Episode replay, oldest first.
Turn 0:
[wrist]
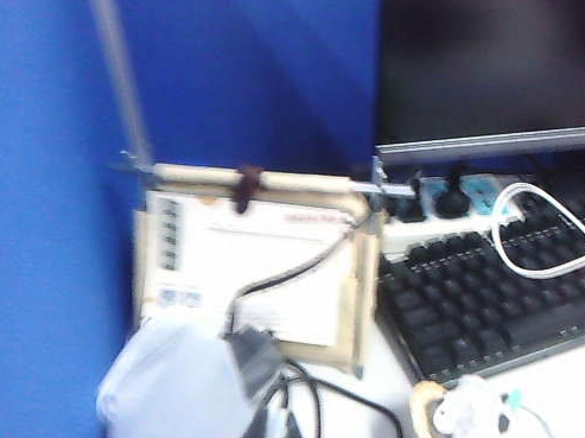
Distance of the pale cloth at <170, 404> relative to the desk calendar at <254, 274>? roughly 113 mm
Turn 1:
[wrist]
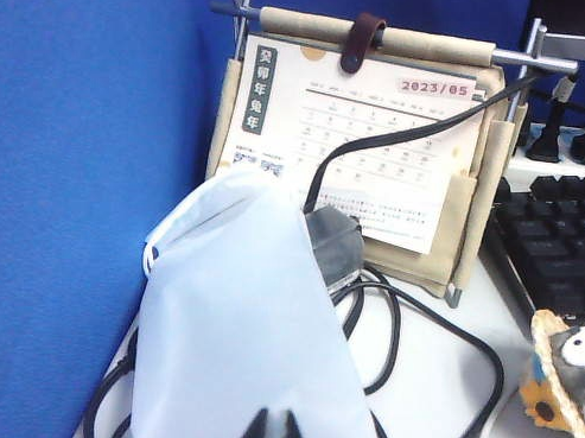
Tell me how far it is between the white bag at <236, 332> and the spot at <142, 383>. roughly 45 mm
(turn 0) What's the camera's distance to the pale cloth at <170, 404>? roughly 383 mm
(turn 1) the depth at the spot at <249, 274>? roughly 289 mm
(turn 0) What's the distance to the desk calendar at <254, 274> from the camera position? roughly 440 mm
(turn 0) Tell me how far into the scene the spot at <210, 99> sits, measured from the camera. roughly 579 mm
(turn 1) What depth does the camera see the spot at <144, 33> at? roughly 307 mm
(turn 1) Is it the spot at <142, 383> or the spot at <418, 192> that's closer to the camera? the spot at <142, 383>
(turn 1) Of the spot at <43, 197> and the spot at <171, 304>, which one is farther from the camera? the spot at <171, 304>
